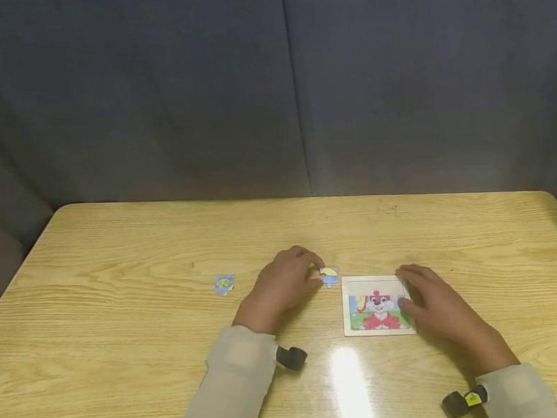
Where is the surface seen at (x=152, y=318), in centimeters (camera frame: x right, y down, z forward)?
(-18.6, 18.4, 58.3)

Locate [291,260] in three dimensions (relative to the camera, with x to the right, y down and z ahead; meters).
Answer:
(0.020, 0.083, 0.529)

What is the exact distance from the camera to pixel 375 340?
1.652 ft

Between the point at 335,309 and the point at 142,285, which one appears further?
the point at 142,285

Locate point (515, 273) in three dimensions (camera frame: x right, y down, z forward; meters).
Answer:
(0.397, 0.120, 0.543)

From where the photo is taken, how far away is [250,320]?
0.468 meters

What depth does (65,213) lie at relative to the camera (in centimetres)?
75.8

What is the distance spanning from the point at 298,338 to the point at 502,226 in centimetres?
43.7

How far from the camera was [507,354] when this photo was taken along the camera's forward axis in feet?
1.356

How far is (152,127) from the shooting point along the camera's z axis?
60.5 centimetres

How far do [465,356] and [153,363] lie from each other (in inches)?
16.89

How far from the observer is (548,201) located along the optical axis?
25.29 inches

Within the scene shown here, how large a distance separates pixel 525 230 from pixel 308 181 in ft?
1.385

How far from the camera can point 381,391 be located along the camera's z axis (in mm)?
457

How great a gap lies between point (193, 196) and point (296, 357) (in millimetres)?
397

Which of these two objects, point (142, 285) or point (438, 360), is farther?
point (142, 285)

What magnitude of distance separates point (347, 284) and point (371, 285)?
3.9cm

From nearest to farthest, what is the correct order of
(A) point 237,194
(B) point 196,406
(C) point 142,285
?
(B) point 196,406 → (C) point 142,285 → (A) point 237,194

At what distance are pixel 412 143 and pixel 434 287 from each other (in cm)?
28.7

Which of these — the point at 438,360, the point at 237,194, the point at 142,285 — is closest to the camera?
the point at 438,360

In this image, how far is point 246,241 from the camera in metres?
0.665

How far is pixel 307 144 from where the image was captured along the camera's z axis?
24.81 inches

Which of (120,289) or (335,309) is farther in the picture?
(120,289)
